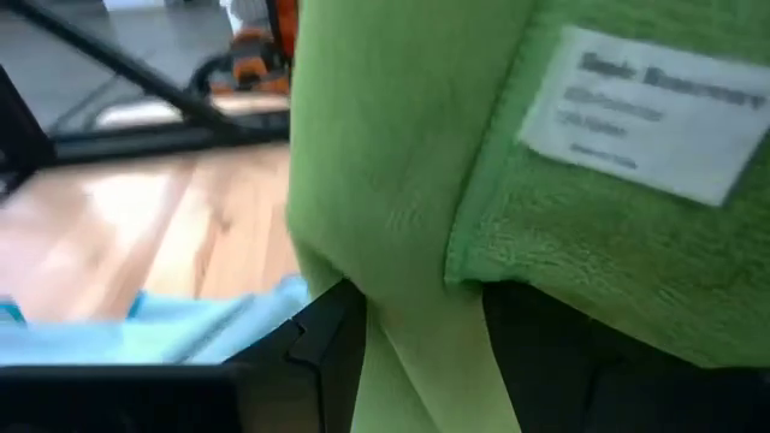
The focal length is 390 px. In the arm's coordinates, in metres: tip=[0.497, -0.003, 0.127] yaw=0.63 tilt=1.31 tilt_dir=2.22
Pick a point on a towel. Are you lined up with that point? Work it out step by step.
Towel: at (421, 325)
Going straight down, the gripper lands at: (424, 284)
Gap right in the image ≈ -0.001 m
Gap up in the image ≈ -0.015 m
Image right, in the arm's axes = (cos(yaw), sin(yaw)) = (cos(0.63), sin(0.63)) = (0.808, 0.589)
Image up, in the arm's axes = (-sin(yaw), cos(yaw)) = (-0.589, 0.808)
Move = gap right * image right + gap up * image up = -0.001 * (0.808, 0.589) + (-0.015) * (-0.589, 0.808) = (0.008, -0.013) m
Target = tip + move = (0.497, -0.003) + (0.008, -0.013) = (0.505, -0.016) m
Length of the move = sqrt(0.008^2 + (-0.013)^2) = 0.015 m
Lined up (within 0.02 m)? 0.015 < 0.02, so yes
